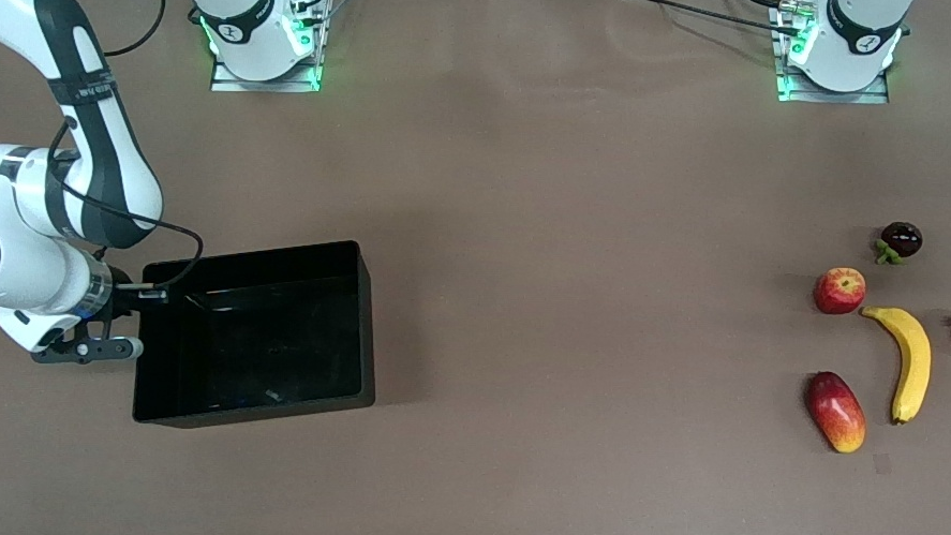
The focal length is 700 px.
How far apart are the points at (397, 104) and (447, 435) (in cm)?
60.8
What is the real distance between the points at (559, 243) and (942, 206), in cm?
65.3
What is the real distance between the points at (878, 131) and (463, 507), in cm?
95.5
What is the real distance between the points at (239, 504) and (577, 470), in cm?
49.8
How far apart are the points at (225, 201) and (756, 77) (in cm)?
95.6
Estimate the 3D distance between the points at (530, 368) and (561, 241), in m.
0.22
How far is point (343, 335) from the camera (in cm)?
110.8
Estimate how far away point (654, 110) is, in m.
1.24
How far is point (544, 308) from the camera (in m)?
1.12
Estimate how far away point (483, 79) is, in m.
1.25
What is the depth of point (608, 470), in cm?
104.5
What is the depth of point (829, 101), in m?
1.25
